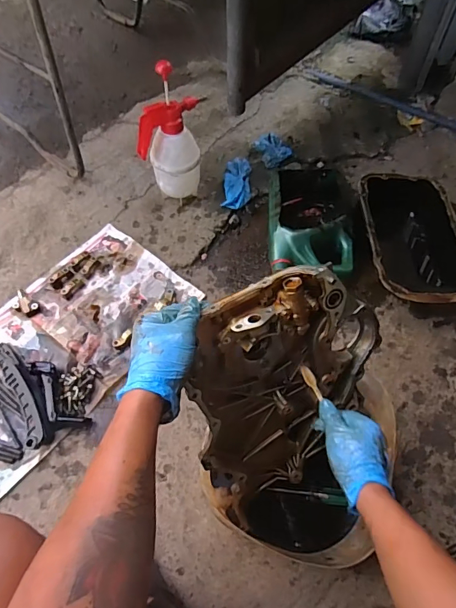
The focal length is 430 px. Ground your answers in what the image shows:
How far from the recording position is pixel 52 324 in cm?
93.0

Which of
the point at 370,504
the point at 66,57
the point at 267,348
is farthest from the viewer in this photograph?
the point at 66,57

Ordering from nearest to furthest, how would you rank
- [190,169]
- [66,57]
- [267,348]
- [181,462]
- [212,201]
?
1. [267,348]
2. [181,462]
3. [190,169]
4. [212,201]
5. [66,57]

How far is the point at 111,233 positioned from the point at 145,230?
8.2 centimetres

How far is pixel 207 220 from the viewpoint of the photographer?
1.08 meters

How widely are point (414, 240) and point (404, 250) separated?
3.7cm

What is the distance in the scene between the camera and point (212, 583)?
67.0 centimetres

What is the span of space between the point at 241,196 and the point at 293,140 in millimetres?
242

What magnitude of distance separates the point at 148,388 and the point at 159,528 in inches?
17.14

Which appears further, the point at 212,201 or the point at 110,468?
the point at 212,201

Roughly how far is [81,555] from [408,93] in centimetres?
142.0

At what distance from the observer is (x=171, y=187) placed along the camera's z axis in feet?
3.45

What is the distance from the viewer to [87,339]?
917 millimetres

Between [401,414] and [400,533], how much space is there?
43.0 centimetres

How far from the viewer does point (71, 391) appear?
2.800 feet

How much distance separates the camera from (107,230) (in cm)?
105.8

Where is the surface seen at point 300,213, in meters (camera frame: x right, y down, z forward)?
(0.184, -0.228, 1.077)

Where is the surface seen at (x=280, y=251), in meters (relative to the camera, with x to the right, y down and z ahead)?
(0.114, -0.113, 0.918)

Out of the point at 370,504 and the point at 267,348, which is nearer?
the point at 370,504

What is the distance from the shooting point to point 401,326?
912mm

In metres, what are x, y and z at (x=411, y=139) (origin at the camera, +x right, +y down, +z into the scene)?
(0.525, -0.467, 1.218)

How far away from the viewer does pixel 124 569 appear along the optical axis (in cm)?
29.4

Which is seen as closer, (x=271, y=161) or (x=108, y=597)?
(x=108, y=597)
